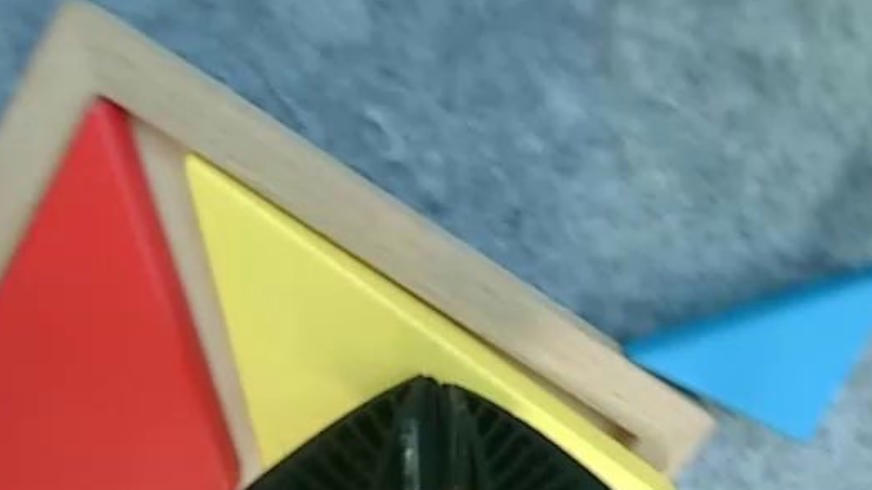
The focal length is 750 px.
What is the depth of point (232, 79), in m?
0.12
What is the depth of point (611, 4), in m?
0.12
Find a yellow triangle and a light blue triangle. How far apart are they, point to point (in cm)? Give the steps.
Yellow triangle: pixel (309, 316), depth ≈ 12.0 cm
Light blue triangle: pixel (778, 348), depth ≈ 12.3 cm
Gap in the image plane ≈ 7.6 cm
Depth gap = 12.3 - 12.0 = 0.3 cm
Total distance = √(gap in the image plane² + depth gap²) = √(7.6² + 0.3²) = 7.6 cm
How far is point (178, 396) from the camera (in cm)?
12.3
